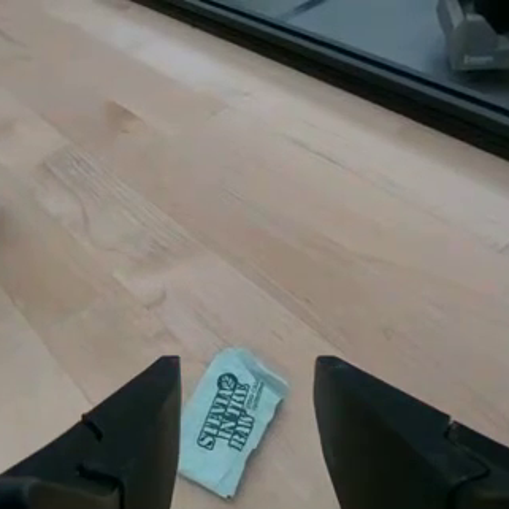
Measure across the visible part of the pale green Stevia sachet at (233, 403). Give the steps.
Real size ≈ 5.5 cm
Opposite edges: (193, 482), (256, 359)
Size in the image = √((256 - 193)² + (482 - 359)²) = 138 px
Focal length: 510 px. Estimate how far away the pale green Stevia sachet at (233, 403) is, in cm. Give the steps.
Depth = focal length · real size / size in the image = 510 · 5.5 / 138 = 20.3 cm
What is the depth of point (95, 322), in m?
0.24
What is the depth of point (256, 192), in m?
0.28
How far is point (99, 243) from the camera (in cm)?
27.1
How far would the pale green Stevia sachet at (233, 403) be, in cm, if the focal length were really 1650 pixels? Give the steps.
Depth = focal length · real size / size in the image = 1650 · 5.5 / 138 = 65.8 cm
